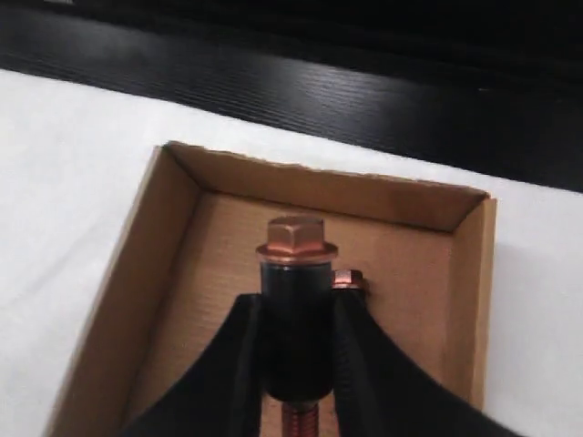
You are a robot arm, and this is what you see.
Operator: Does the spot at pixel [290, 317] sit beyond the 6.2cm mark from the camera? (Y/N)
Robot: Y.
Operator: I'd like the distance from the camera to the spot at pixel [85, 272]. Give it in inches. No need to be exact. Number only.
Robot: 10
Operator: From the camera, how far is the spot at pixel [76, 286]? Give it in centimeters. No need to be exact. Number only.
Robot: 26
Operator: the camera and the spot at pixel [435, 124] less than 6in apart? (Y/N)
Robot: N.
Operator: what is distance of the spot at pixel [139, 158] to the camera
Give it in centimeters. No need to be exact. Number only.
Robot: 30
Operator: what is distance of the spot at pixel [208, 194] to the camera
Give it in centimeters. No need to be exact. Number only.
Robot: 29
